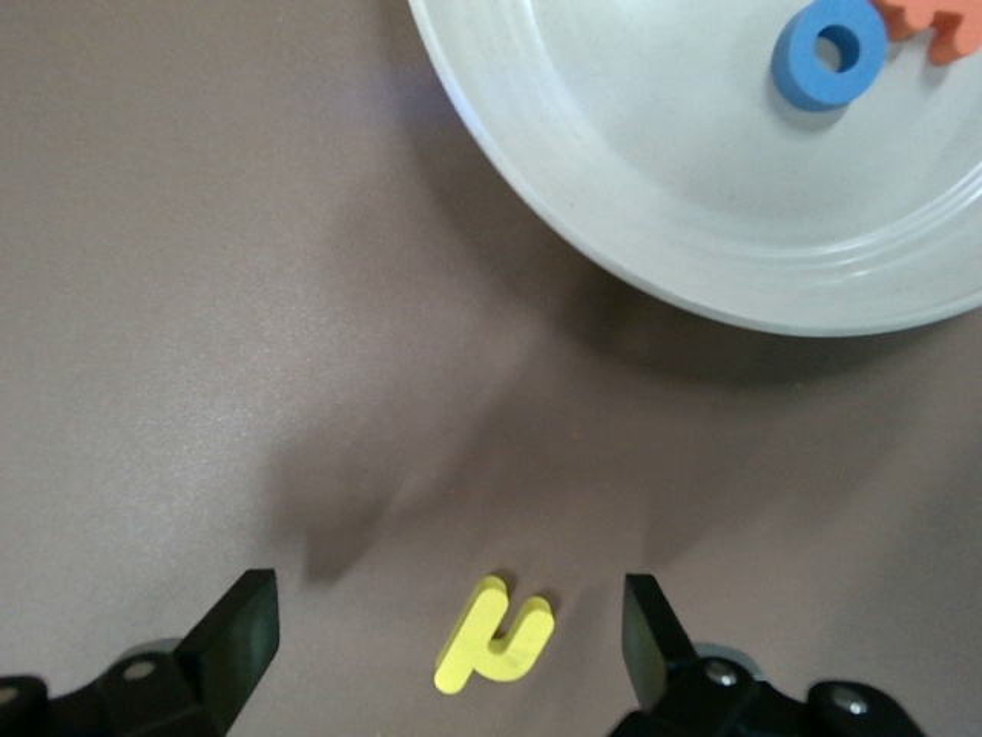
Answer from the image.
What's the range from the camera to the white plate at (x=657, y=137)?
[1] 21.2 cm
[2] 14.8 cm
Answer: [2]
